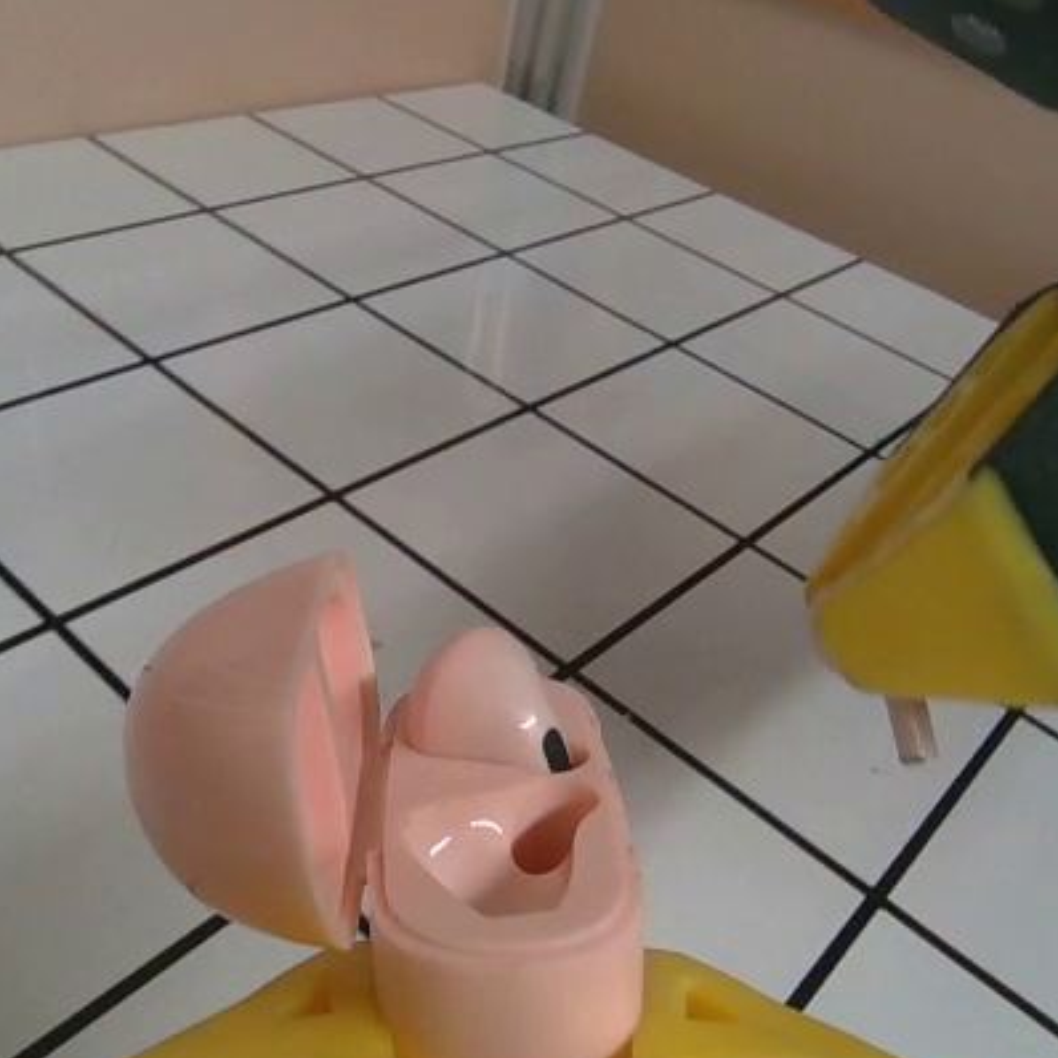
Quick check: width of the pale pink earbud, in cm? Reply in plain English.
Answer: Roughly 1.3 centimeters.
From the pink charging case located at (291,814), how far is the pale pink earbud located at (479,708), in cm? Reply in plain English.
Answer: Estimated: 2.6 centimeters.
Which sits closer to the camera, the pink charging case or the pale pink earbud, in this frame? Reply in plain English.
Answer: The pink charging case, by the look of it.
